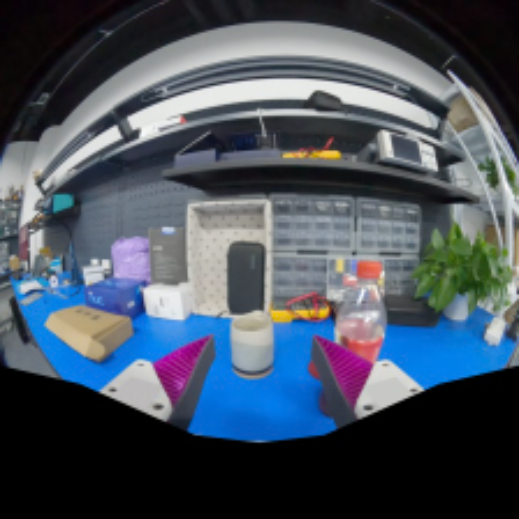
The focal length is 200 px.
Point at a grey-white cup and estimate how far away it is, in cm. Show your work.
Pixel: (251, 344)
Opposite edges: (232, 344), (272, 344)
Size in the image = 272 - 232 = 40 px
Actual size ≈ 6.7 cm
Distance = focal length × actual size / size in the image = 200 × 6.7 / 40 = 33.5 cm
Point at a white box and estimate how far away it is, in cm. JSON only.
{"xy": [165, 300], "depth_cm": 55.8}
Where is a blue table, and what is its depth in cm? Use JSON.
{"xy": [267, 399], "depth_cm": 27.0}
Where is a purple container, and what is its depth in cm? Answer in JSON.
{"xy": [130, 260], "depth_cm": 62.9}
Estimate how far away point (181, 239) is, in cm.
65.0
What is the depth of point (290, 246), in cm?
64.1
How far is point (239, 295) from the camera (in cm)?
58.7
